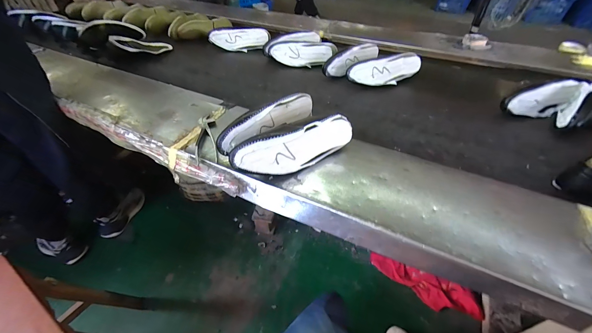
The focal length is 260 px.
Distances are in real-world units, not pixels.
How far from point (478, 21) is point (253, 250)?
4.868 feet

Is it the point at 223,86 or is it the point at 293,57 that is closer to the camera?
the point at 223,86

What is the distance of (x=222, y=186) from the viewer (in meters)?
0.589

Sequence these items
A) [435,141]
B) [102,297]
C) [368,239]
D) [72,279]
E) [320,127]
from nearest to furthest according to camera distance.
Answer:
[368,239]
[320,127]
[435,141]
[102,297]
[72,279]

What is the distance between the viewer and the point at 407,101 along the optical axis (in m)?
0.842

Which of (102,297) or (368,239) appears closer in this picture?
(368,239)

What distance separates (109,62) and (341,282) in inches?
51.17

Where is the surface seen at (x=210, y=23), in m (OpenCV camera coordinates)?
(-0.418, -0.704, 1.286)

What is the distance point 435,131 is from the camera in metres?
0.729

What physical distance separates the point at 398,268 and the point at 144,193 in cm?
128.6

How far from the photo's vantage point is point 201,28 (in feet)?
4.089

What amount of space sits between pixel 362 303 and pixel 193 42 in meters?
1.343

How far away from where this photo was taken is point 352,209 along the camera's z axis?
1.627ft

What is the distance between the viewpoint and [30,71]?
74.5 cm

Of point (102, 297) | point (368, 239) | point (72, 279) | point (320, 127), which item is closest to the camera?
point (368, 239)

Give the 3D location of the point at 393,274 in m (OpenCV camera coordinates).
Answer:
(0.409, 0.455, 1.105)

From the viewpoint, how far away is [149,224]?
1.283 metres

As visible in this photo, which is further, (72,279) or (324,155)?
(72,279)

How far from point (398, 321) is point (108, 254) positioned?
125.2cm

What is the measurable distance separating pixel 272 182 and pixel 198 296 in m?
0.775

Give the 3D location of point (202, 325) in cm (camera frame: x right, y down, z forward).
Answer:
(-35.0, 59.3, 97.4)

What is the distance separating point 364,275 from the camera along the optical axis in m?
1.108

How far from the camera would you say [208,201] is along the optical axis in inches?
53.11
